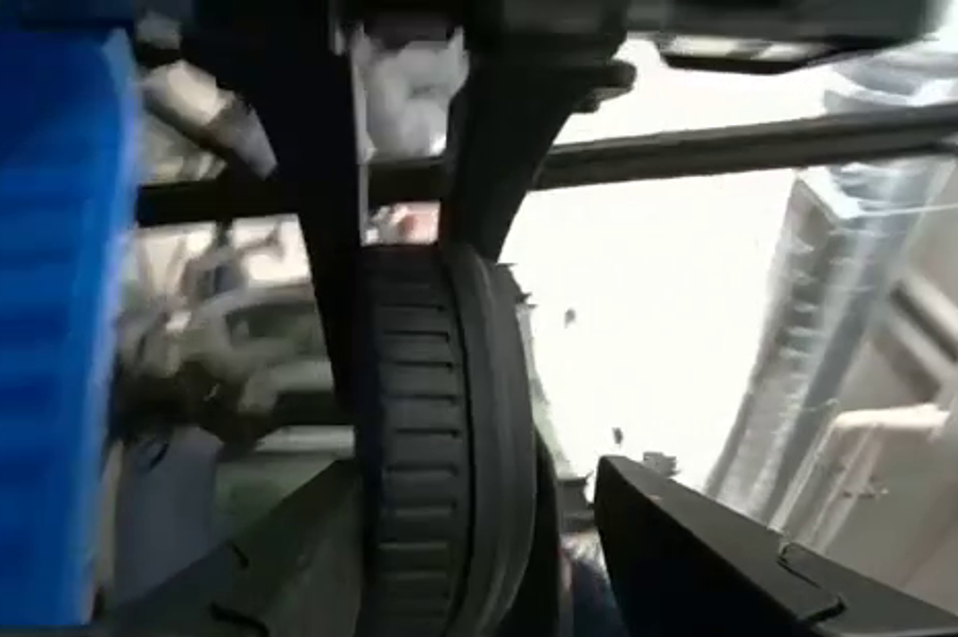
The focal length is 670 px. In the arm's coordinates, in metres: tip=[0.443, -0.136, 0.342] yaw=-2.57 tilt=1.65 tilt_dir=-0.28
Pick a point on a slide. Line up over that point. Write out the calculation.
Slide: pixel (430, 411)
Spot straight below the gripper: (485, 492)
Offset right in the image ≈ -0.015 m
Offset up in the image ≈ -0.001 m
Image right, in the arm's axes = (cos(yaw), sin(yaw)) = (cos(-2.57), sin(-2.57)) = (-0.841, -0.541)
Image up, in the arm's axes = (-sin(yaw), cos(yaw)) = (0.541, -0.841)
Move = offset right * image right + offset up * image up = -0.015 * (-0.841, -0.541) + (-0.001) * (0.541, -0.841) = (0.012, 0.009) m
Target = tip + move = (0.443, -0.136) + (0.012, 0.009) = (0.455, -0.127) m
Length of the move = sqrt(0.012^2 + 0.009^2) = 0.015 m
Lined up before moving (within 0.02 m)? 0.015 < 0.02, so yes
